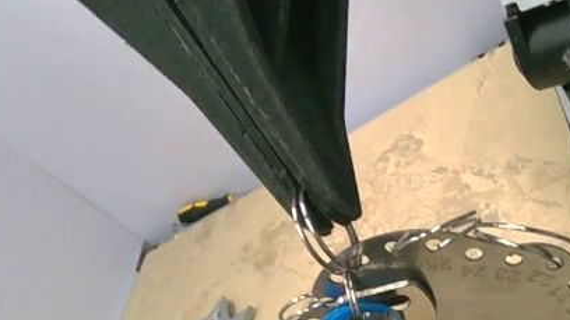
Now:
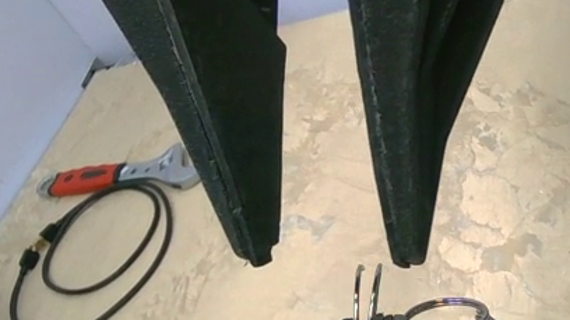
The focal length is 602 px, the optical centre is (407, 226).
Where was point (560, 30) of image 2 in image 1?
[532, 99]
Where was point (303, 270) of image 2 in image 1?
out of view
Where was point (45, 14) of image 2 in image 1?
[93, 217]
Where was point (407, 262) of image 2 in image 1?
moved
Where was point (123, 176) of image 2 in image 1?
out of view
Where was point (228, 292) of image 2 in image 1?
out of view
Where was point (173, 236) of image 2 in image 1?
out of view
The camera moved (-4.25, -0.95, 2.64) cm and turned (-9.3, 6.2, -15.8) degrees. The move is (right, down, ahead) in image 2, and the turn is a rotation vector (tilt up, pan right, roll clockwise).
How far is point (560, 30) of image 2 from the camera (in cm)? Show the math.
In image 1: (532, 99)
Lens distortion: small
Corrected for the turn = (532, 99) rotated by (9.3, -6.2, 15.8) degrees = (514, 29)
Shift in x = 514 - 560 = -46 px
Pixels from centre = 514 - 407 = 107 px
Depth = (focal length · move right - pixels from centre · move ahead) / shift = (602 · (-4.25) - 107 · 2.64) / (-46) = (-2558.5 - 282.48) / (-46) = -2840.98 / (-46) = 61.8 cm
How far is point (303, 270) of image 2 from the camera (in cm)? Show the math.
In image 1: out of view, so can't triangulate
Depth by eye ≈ 51.9 cm
